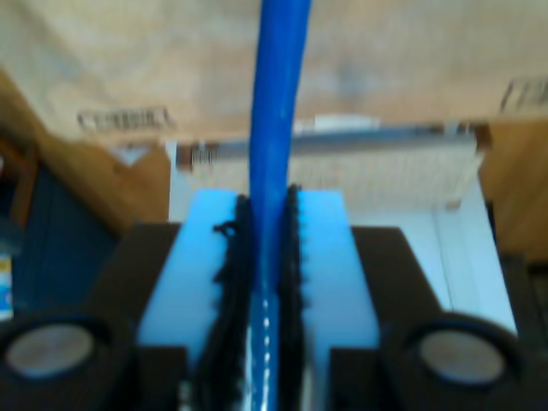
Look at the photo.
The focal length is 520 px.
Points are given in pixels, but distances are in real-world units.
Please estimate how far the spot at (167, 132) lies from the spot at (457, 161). About 1050 millimeters apart.
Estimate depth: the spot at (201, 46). Its depth is about 380 millimeters.
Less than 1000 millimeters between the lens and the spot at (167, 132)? Yes.
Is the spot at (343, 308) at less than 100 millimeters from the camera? Yes.
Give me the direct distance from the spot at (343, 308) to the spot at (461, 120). Best guess: 413 millimeters.
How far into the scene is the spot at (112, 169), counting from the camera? It's 2047 millimeters away.
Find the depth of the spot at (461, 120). Its depth is about 449 millimeters.
